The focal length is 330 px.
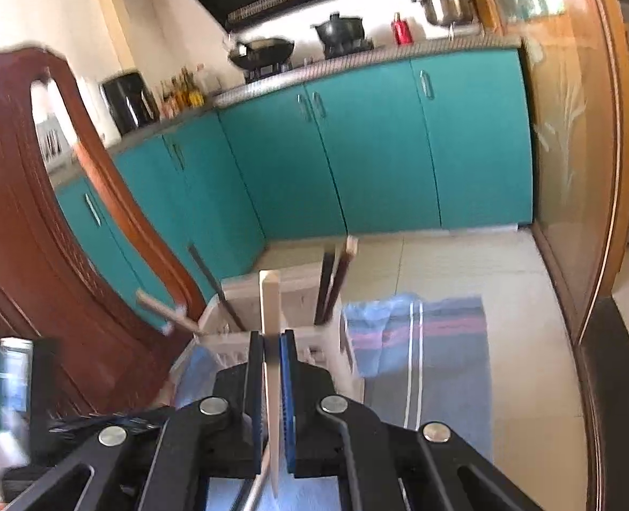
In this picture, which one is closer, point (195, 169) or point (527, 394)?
point (527, 394)

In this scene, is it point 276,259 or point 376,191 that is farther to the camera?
point 276,259

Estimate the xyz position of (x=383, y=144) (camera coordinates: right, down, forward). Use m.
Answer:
(0.277, -0.429, 1.218)

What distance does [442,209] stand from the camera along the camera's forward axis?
130.6cm

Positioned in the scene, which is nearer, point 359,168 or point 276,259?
point 359,168

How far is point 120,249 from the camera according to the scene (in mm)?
871

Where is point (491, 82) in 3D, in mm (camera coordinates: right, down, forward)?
(661, -615, 952)

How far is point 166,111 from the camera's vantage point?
4.768ft

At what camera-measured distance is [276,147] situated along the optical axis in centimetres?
133.9

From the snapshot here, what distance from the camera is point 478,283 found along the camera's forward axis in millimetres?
1085

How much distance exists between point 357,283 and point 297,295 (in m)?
0.942

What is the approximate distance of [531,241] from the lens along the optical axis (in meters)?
1.173

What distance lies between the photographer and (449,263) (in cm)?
121.8

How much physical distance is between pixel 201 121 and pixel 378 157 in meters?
0.733

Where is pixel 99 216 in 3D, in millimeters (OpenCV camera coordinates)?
(-617, -116, 802)

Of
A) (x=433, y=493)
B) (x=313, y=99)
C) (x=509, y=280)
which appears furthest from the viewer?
(x=313, y=99)

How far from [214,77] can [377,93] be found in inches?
40.50

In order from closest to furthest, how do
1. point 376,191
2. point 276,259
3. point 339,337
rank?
point 339,337, point 376,191, point 276,259

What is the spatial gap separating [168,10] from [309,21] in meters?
0.883

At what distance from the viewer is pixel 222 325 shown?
0.344 meters

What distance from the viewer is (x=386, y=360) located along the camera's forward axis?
399 millimetres

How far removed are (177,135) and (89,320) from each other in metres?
0.967

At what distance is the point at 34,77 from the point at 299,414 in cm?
51.0
